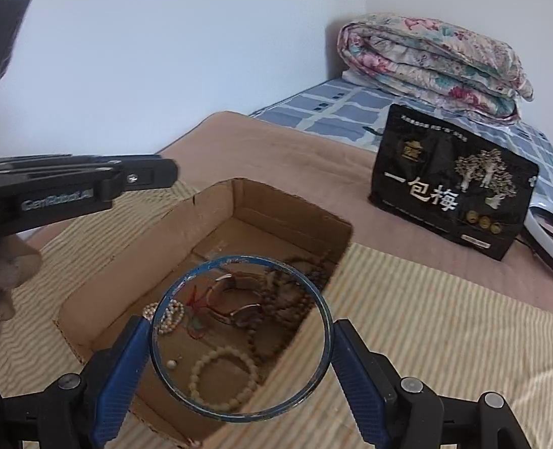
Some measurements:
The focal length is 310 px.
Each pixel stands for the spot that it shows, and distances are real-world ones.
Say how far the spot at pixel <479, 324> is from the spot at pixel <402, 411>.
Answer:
About 0.303 m.
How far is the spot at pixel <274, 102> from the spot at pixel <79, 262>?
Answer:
Straight line: 0.715 m.
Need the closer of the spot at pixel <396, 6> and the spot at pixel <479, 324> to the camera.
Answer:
I'd say the spot at pixel <479, 324>.
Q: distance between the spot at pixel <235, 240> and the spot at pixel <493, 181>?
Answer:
Roughly 0.354 m.
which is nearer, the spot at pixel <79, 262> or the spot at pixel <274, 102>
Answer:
Looks like the spot at pixel <79, 262>.
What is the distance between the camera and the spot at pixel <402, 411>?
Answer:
Roughly 0.066 m.
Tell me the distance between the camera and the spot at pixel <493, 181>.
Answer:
0.344 m from the camera.
